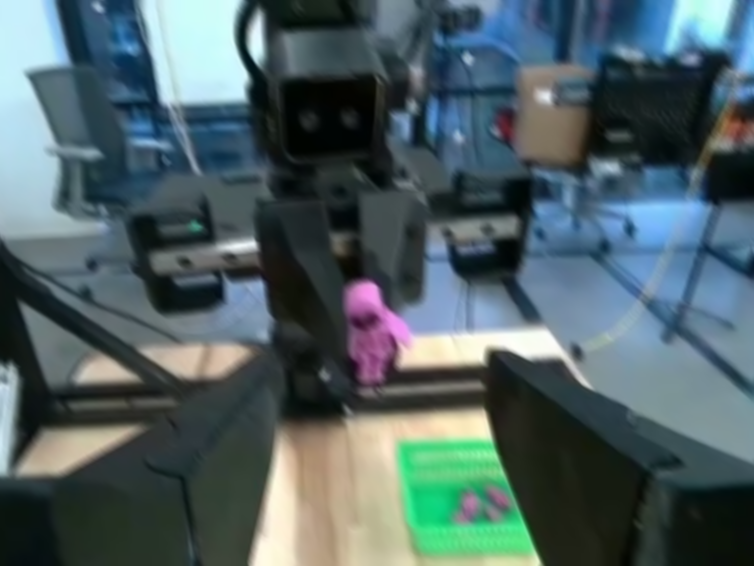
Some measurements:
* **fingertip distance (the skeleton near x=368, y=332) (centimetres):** 6.6
